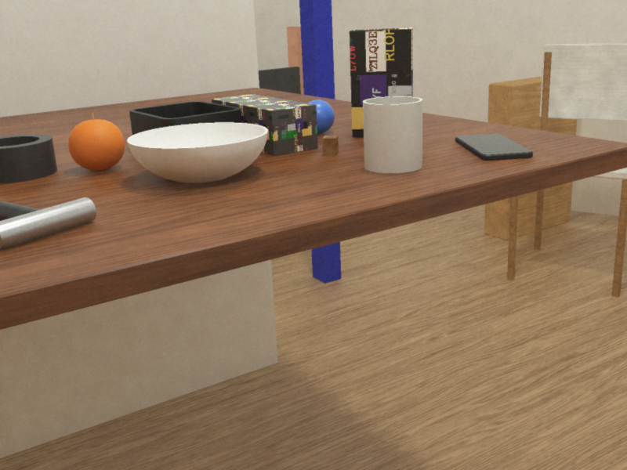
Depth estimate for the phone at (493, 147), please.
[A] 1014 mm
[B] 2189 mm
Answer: [A]
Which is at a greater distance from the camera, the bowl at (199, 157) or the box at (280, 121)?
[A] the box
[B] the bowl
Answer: [A]
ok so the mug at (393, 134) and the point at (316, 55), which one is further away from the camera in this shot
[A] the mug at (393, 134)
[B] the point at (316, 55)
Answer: [B]
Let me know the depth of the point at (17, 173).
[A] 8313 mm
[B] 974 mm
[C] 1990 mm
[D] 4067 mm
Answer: [B]
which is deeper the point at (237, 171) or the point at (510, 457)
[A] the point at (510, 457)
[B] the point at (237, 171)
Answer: [A]
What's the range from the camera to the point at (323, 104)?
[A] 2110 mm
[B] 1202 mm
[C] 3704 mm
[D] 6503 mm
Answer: [B]
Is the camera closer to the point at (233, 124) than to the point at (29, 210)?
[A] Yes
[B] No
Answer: [B]
